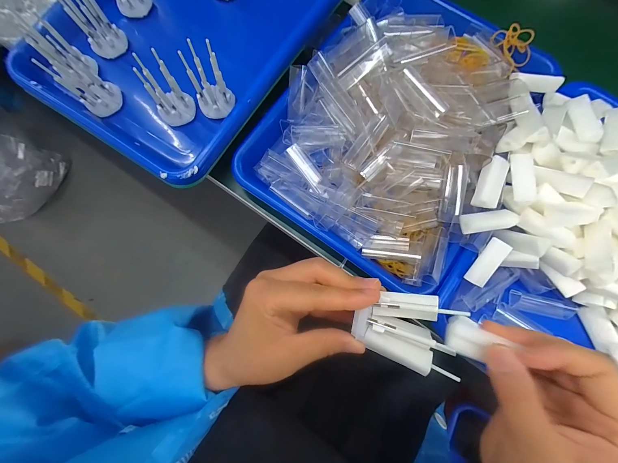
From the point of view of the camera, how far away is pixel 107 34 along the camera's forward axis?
308 mm

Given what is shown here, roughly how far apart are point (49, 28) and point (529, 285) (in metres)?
0.55

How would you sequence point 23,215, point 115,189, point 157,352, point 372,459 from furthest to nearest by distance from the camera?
1. point 115,189
2. point 23,215
3. point 372,459
4. point 157,352

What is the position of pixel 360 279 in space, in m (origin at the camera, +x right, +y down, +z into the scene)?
(0.037, 0.035, 0.203)

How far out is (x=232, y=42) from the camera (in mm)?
381

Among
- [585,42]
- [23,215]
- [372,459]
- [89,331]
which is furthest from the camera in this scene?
[23,215]

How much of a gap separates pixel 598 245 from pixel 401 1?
0.34m

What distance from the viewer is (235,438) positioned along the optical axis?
203mm

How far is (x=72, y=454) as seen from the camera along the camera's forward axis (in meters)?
0.18

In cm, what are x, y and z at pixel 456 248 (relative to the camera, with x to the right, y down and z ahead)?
(14.8, 1.7, 27.9)

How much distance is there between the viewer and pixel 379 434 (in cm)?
32.0

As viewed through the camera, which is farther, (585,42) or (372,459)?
(585,42)

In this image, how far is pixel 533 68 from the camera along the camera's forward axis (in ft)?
1.08

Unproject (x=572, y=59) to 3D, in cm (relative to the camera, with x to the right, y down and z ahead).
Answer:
(65.3, -42.7, 69.2)

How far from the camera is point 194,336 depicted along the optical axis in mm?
228

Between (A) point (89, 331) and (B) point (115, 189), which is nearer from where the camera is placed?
(A) point (89, 331)

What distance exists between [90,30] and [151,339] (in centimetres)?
32.9

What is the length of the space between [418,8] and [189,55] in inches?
12.69

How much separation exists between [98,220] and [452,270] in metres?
1.45

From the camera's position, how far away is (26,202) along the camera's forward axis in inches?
40.11

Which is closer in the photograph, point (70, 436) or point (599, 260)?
point (70, 436)

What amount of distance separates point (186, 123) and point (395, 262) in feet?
0.90

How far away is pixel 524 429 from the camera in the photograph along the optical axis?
0.517ft
